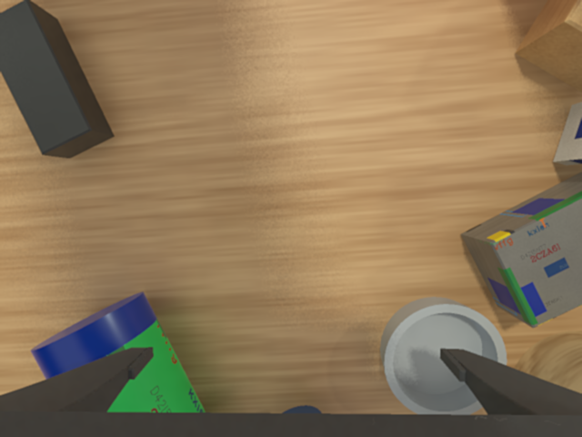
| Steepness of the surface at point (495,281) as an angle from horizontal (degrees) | 90 |
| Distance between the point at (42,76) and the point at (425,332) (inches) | 9 |
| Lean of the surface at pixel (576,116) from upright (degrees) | 0 |
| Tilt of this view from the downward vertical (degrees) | 6 |
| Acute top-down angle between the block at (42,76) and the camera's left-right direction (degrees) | 65 |
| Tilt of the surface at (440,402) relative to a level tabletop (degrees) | 85 |
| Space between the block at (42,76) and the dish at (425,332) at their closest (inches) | 7 |
